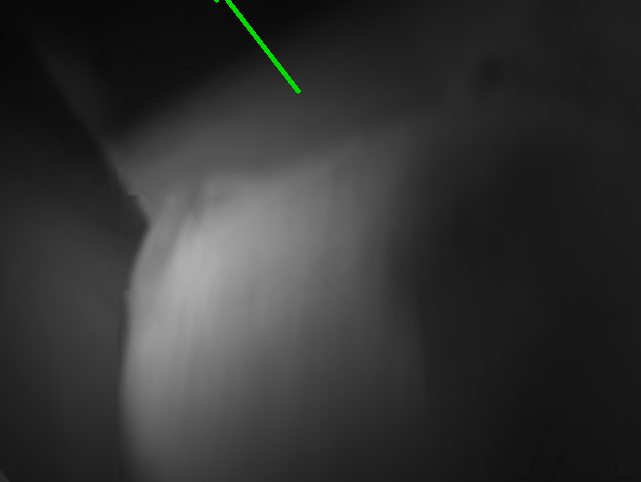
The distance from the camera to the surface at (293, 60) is 0.17 m.
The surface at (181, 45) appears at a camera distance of 0.18 m.
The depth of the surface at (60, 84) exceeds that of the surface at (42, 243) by 0.04 m.
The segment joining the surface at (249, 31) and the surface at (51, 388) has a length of 0.08 m.
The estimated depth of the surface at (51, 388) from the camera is 0.12 m.
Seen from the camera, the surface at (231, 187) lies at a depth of 0.18 m.
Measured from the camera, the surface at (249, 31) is 0.17 m away.
